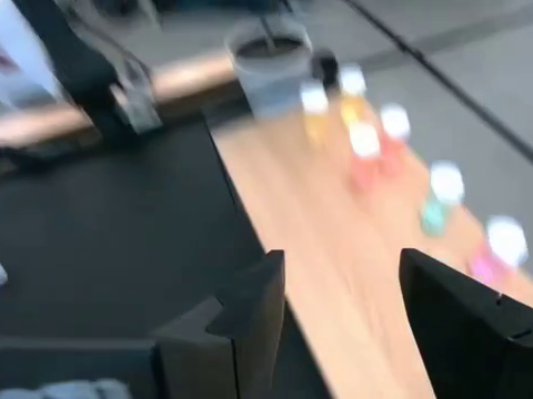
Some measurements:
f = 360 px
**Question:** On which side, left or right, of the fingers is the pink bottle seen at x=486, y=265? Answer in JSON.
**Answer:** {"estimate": "right"}

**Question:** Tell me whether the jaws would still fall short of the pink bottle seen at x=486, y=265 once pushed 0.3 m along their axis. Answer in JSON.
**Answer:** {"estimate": false}

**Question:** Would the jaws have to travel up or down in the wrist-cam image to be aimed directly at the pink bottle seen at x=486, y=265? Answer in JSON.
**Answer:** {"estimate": "down"}

